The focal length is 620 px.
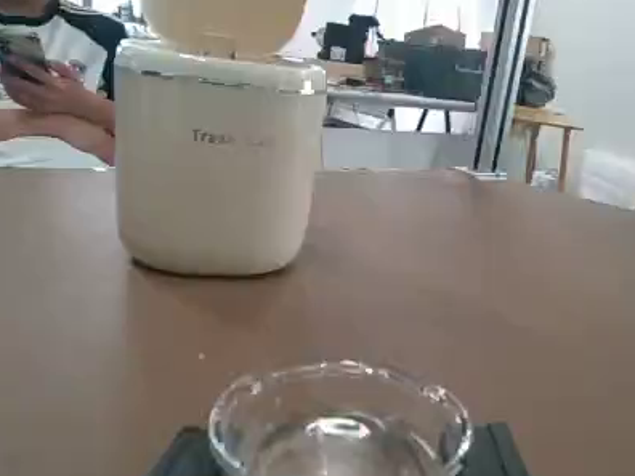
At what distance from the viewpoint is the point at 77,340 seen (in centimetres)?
31.5

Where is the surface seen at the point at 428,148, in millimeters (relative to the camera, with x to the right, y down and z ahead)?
(512, -409, 2803)

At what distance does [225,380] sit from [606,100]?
3.792m

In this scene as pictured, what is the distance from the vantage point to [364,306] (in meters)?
0.387

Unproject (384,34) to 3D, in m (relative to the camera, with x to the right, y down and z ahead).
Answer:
(0.586, -1.765, 5.372)

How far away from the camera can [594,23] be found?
11.818 feet

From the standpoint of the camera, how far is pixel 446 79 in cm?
270.7

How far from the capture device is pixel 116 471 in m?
0.226

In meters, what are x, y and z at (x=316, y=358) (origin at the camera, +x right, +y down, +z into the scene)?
(0.000, 0.062, 0.319)

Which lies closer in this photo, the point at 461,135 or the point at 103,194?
the point at 103,194

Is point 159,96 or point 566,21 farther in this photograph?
point 566,21

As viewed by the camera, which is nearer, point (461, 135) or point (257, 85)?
point (257, 85)

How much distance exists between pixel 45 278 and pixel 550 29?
13.447 feet

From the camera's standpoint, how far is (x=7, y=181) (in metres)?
0.576

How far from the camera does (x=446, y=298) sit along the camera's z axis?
16.21 inches

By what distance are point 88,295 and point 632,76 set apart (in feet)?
12.211

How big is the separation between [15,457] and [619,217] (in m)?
0.691

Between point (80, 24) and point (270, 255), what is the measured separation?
1.164 meters

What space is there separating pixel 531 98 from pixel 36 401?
123.30 inches

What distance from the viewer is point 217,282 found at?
1.321 ft

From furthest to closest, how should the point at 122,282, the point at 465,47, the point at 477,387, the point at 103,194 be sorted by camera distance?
the point at 465,47
the point at 103,194
the point at 122,282
the point at 477,387

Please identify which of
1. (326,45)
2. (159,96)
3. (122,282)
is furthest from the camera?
(326,45)

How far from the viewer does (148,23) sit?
17.85 inches
